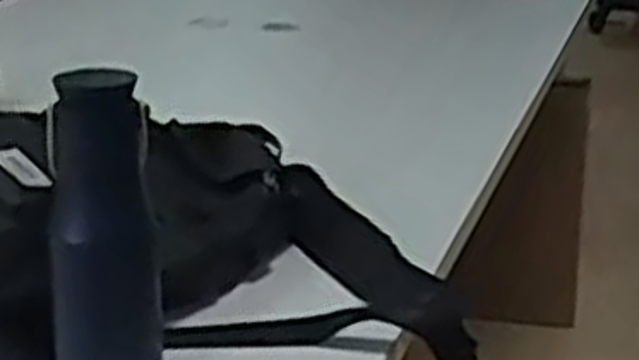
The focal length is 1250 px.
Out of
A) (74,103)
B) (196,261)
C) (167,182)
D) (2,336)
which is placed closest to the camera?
(74,103)

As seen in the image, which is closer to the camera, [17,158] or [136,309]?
[136,309]

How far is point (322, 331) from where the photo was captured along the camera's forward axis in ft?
3.031

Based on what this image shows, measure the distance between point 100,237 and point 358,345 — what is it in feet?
0.742

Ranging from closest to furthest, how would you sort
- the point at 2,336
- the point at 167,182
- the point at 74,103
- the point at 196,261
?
the point at 74,103
the point at 2,336
the point at 196,261
the point at 167,182

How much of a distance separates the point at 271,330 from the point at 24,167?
0.228m

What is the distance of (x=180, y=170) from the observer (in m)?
1.239

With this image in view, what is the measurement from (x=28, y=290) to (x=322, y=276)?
0.264m

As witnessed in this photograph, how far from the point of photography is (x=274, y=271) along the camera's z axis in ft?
3.409

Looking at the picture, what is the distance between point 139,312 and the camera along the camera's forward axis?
0.836 m

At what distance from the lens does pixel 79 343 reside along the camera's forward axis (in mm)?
826

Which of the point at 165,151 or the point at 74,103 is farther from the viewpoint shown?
the point at 165,151

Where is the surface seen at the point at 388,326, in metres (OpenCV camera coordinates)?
(0.050, 0.107, 0.922)

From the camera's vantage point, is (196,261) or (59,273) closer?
(59,273)

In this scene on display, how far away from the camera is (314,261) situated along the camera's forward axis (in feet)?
3.515

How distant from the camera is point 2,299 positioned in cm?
88.1

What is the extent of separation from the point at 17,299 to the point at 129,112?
0.174 m

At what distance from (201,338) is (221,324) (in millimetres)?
25

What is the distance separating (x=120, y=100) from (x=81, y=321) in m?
0.152

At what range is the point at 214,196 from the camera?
1.188 metres

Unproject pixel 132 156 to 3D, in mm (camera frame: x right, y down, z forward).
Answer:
(-122, -15, 810)

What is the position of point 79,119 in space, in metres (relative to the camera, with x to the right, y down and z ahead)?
(-0.151, -0.038, 0.780)

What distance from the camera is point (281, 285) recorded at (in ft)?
3.318
